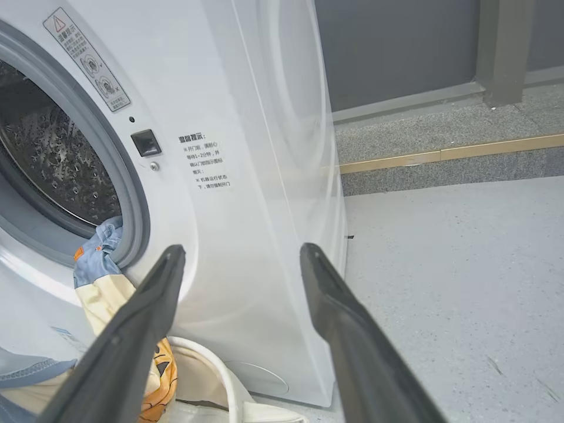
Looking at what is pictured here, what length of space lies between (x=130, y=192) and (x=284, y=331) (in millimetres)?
233

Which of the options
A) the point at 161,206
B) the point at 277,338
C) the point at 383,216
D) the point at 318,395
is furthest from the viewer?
the point at 383,216

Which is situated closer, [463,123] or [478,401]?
[478,401]

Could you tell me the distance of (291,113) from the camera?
32.6 centimetres

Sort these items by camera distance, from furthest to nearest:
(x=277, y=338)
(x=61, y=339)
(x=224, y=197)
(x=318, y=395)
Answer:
(x=61, y=339) > (x=318, y=395) > (x=277, y=338) > (x=224, y=197)

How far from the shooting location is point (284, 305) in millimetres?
313

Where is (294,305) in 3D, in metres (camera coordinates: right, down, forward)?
(0.012, 0.099, 0.311)

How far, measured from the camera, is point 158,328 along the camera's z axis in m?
0.076

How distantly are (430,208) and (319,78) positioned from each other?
51.3cm

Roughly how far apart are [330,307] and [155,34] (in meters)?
0.191

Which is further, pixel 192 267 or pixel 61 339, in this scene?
pixel 61 339

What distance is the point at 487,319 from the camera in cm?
55.4

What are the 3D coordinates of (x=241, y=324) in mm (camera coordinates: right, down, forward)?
(-51, 140, 355)

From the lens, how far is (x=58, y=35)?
0.202 m

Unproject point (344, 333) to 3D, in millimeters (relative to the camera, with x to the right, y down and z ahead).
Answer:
(15, 30, 75)

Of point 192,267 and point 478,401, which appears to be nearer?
point 192,267

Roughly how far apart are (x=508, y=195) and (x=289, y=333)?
0.752m

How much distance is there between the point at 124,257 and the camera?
1.200 ft

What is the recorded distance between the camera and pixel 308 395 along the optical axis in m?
0.432

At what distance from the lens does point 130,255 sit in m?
0.358

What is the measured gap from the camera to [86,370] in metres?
0.056

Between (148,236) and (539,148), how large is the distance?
3.093ft
